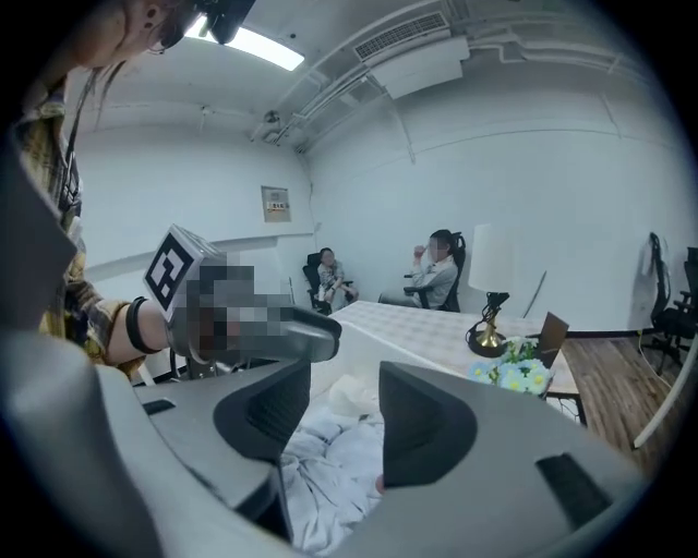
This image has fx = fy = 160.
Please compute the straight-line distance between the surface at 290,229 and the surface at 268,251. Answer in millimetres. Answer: It comes to 462 millimetres.
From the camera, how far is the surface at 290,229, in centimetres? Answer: Depth: 230.9 centimetres.
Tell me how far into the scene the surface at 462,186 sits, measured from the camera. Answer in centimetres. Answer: About 129.6 centimetres from the camera.
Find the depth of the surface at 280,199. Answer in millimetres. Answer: That's 2170 millimetres.
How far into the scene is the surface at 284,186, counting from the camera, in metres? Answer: 2.190 metres.
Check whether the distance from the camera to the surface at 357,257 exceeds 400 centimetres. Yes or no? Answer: no
